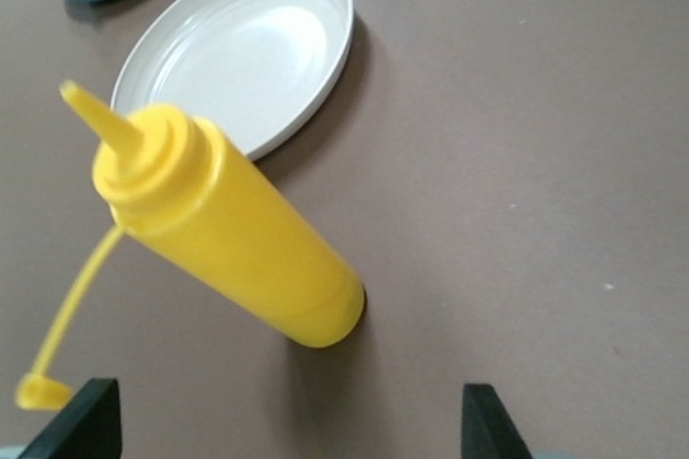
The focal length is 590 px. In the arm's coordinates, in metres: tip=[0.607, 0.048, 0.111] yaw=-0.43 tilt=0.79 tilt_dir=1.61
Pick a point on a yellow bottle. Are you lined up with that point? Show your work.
Yellow bottle: at (183, 192)
Spot straight below the gripper: (419, 450)
Offset right in the image: about -0.027 m
Offset up in the image: about 0.059 m
Image right, in the arm's axes = (cos(yaw), sin(yaw)) = (cos(-0.43), sin(-0.43)) = (0.909, -0.417)
Image up, in the arm's axes = (-sin(yaw), cos(yaw)) = (0.417, 0.909)
Move = offset right * image right + offset up * image up = -0.027 * (0.909, -0.417) + 0.059 * (0.417, 0.909) = (0.000, 0.065) m
New position = tip + move = (0.607, 0.048) + (0.000, 0.065) = (0.607, 0.113) m
Distance to move = sqrt(0.000^2 + 0.065^2) = 0.065 m
Lined up (within 0.02 m)? 0.065 >= 0.02, so no
